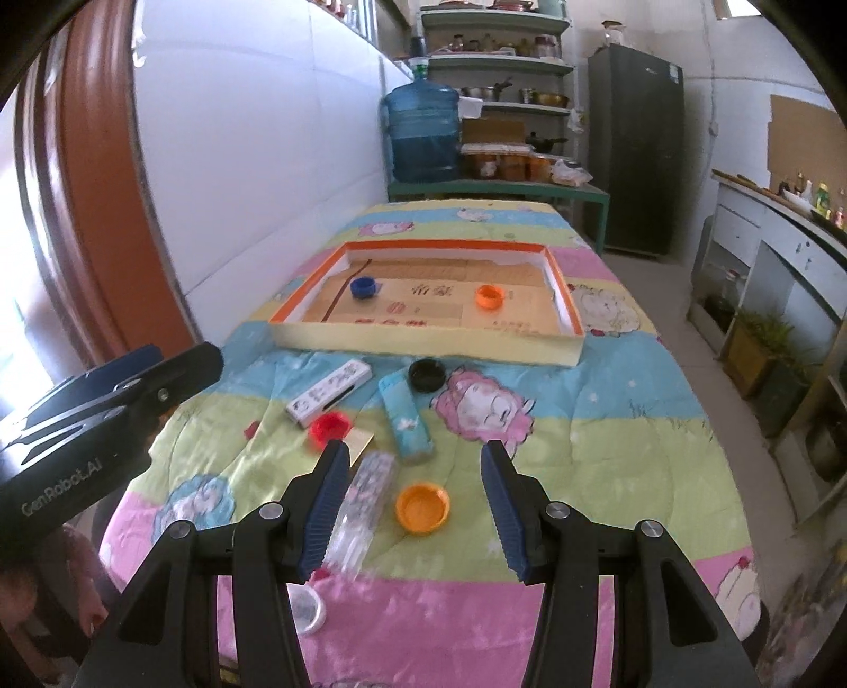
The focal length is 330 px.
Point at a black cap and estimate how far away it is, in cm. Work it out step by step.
Pixel: (426, 373)
Opposite edges: (407, 380), (445, 371)
Span in pixels = sqrt((445 - 407)**2 + (380 - 371)**2) = 39 px
Actual span ~ 3.1 cm
Distance = focal length * actual span / span in pixels = 330 * 3.1 / 39 = 26.2 cm
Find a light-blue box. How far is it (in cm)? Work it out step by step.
Pixel: (405, 418)
Opposite edges: (388, 420), (418, 410)
Span in pixels = sqrt((418 - 388)**2 + (420 - 410)**2) = 32 px
Actual span ~ 2.3 cm
Distance = focal length * actual span / span in pixels = 330 * 2.3 / 32 = 23.7 cm
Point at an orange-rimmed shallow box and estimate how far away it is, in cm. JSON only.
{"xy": [561, 297], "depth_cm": 32.7}
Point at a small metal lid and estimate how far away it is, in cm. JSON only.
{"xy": [307, 609], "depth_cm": 13.4}
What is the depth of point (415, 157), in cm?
101.0
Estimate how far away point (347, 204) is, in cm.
70.6
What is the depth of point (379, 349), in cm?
29.5
